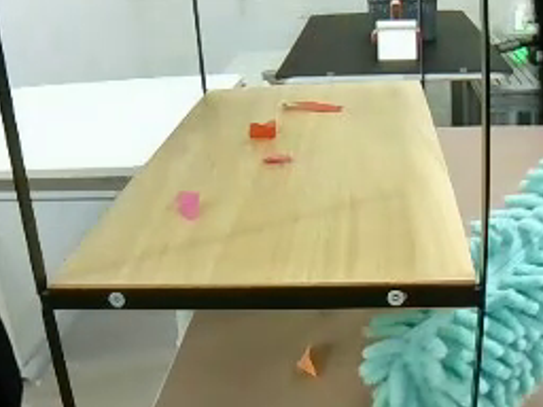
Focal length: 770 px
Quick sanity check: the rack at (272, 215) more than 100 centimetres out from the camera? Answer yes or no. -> No.
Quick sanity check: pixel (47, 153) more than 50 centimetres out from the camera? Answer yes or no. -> Yes.
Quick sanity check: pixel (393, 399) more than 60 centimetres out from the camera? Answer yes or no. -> No.
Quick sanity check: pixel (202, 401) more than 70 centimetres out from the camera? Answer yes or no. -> No.
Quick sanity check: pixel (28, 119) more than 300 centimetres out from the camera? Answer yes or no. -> No.
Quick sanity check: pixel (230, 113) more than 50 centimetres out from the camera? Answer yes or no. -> Yes.
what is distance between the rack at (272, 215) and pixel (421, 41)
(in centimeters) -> 171.7
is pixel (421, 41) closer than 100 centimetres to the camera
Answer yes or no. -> No.
